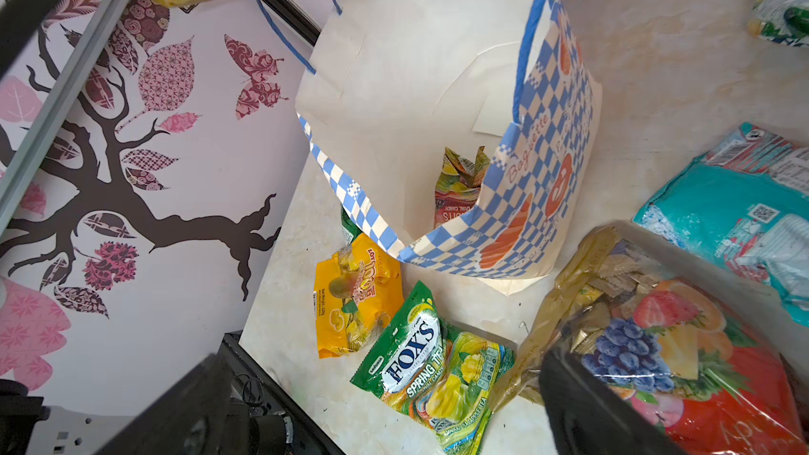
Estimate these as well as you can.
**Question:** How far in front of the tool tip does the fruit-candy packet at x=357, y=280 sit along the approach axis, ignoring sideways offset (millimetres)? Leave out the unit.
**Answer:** 303

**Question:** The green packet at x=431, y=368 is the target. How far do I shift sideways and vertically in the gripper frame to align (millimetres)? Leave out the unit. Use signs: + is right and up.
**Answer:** +52, -267

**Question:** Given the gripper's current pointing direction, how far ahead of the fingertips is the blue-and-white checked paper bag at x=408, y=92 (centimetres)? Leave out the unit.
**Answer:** 41.3

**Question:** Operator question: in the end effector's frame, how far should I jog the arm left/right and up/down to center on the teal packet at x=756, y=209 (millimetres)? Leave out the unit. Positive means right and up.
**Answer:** +295, -42

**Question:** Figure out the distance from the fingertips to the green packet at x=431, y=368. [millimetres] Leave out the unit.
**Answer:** 334

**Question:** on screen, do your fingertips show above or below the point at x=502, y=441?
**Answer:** above

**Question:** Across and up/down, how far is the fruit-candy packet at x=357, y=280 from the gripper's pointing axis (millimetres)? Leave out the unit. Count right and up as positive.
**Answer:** -45, -238

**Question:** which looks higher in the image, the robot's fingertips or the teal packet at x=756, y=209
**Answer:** the teal packet at x=756, y=209

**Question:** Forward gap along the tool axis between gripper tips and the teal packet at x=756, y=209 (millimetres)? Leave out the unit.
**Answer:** 162

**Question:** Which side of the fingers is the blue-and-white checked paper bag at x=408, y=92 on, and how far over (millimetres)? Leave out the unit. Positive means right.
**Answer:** +29

